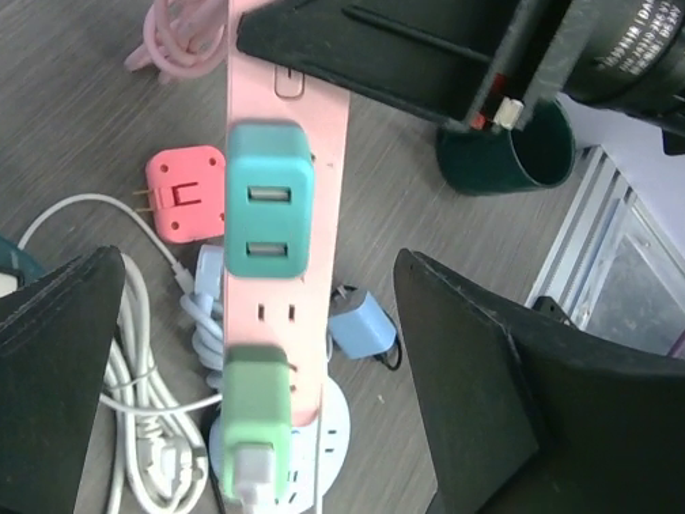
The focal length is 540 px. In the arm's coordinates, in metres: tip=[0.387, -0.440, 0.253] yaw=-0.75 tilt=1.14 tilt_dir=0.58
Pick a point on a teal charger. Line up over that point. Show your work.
Teal charger: pixel (269, 161)
Spot straight below the gripper: (221, 262)
Offset right in the image ≈ 0.005 m
Offset up in the image ≈ 0.028 m
Image right, in the arm's axes = (cos(yaw), sin(yaw)) = (cos(-0.75), sin(-0.75)) = (0.732, -0.682)
Image up, in the arm's axes = (-sin(yaw), cos(yaw)) = (0.682, 0.732)
Move = offset right × image right + offset up × image up = 0.005 × (0.732, -0.682) + 0.028 × (0.682, 0.732) = (0.023, 0.017) m
New position = tip + move = (0.387, -0.440) + (0.023, 0.017) = (0.410, -0.423) m
Length of the move = √(0.023² + 0.017²) = 0.029 m
Lined up before moving (within 0.02 m)? 0.029 ≥ 0.02, so no
